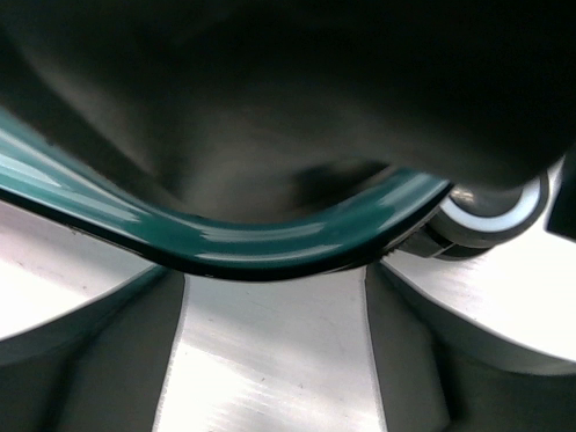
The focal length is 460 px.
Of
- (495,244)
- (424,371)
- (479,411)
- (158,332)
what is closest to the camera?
(479,411)

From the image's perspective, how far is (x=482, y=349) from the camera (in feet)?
0.253

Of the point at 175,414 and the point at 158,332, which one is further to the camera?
the point at 175,414

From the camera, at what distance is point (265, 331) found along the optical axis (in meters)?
0.226

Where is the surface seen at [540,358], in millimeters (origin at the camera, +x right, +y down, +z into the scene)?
(40, 23, 71)

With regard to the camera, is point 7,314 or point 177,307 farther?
point 7,314

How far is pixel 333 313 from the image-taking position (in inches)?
8.85

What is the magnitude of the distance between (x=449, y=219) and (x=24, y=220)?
8.67 inches

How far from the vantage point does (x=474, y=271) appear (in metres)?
0.223

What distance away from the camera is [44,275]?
0.783 ft

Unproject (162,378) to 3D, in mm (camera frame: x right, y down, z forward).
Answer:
(-35, 46, 127)

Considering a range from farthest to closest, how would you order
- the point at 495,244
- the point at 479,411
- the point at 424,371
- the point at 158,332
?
the point at 495,244
the point at 158,332
the point at 424,371
the point at 479,411

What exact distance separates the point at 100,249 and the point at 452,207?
179mm

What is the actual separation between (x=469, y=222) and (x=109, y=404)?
0.173m

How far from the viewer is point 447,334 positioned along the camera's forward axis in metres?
0.085

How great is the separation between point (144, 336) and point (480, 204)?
16.4 cm

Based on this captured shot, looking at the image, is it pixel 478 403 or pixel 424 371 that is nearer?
pixel 478 403

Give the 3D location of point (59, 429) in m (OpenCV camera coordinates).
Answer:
(-0.036, 0.034, 0.072)

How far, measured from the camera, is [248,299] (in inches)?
9.02

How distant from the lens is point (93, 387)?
0.084 m

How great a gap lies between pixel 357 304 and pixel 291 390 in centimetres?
5.3

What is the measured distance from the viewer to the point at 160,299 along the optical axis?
12.4 centimetres
